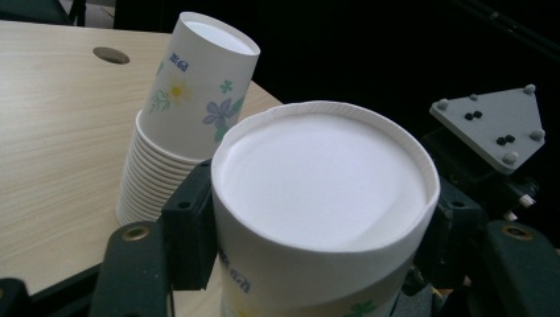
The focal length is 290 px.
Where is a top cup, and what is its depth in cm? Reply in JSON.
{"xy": [193, 105], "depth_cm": 17.7}
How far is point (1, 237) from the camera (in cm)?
20.0
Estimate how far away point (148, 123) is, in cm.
19.1
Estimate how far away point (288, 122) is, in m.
0.094
